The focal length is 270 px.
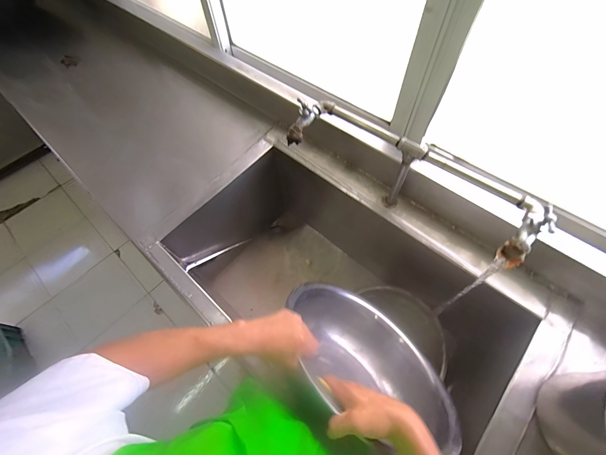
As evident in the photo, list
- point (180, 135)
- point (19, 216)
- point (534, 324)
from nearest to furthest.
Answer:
point (534, 324), point (180, 135), point (19, 216)

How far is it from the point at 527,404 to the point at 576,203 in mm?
618

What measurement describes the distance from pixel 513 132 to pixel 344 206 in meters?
0.603

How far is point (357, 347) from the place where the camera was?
2.543 feet

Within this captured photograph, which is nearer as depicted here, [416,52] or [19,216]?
[416,52]

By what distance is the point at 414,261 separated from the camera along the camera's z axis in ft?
3.377

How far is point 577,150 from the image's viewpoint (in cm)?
76.8

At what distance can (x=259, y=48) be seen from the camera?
3.732 feet

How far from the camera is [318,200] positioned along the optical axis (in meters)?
1.170

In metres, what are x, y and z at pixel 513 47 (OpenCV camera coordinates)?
(0.594, -0.506, 0.772)

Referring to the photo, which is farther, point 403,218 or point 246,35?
point 246,35

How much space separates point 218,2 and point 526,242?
1.139 m

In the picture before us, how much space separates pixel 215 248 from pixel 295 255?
1.066 feet

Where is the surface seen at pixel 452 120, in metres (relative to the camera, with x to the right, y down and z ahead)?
(0.524, -0.376, 0.957)

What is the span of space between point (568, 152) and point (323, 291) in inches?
32.09

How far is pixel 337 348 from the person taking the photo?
766mm

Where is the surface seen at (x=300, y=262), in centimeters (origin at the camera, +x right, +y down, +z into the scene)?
(-1.1, 14.3, 111.4)

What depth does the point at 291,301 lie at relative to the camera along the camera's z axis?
595 millimetres

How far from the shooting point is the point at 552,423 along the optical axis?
0.501 meters

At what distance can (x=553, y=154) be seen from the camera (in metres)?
0.830

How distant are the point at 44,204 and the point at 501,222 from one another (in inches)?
105.48

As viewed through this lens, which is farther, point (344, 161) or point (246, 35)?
point (246, 35)

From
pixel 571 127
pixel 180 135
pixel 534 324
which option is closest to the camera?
pixel 534 324
